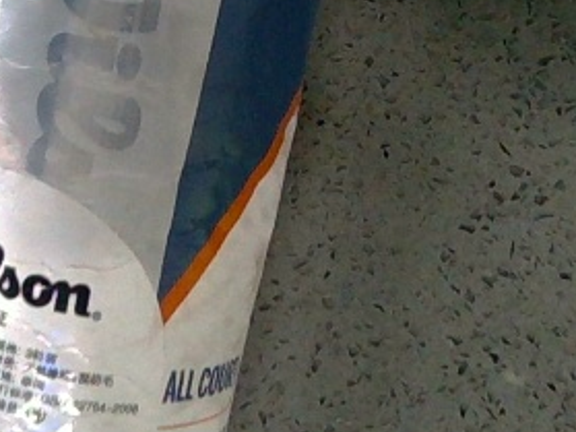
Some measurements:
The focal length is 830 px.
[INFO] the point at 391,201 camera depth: 18.9 centimeters
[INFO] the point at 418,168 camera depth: 18.7 centimeters
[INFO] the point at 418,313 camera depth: 18.9 centimeters
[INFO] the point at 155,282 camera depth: 14.4 centimeters
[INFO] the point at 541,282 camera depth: 18.2 centimeters
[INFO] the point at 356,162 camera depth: 19.1 centimeters
